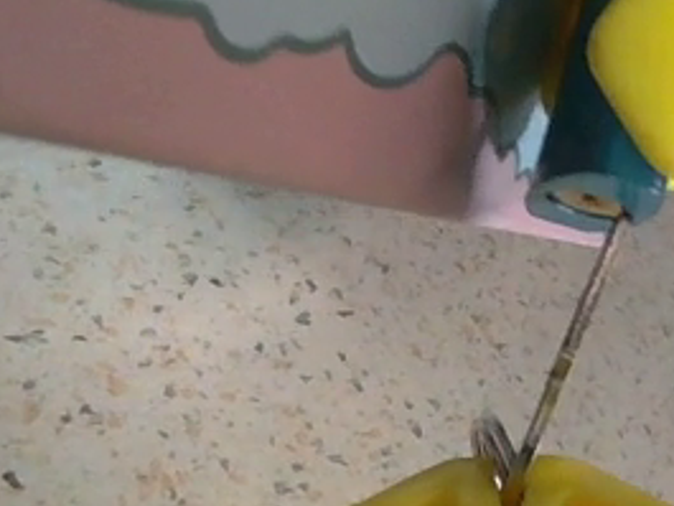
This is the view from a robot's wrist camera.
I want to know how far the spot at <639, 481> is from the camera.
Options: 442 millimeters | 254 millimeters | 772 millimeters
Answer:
254 millimeters
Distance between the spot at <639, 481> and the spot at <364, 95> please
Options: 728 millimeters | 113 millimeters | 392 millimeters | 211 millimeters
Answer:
211 millimeters
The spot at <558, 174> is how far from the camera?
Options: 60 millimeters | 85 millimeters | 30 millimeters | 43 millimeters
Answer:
85 millimeters
